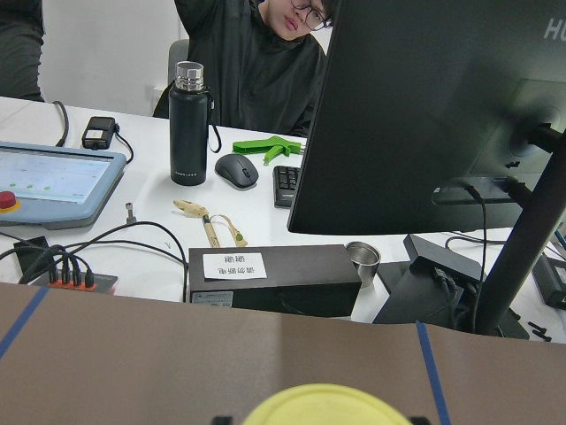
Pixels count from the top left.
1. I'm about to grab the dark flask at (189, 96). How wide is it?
About 6.8 centimeters across.
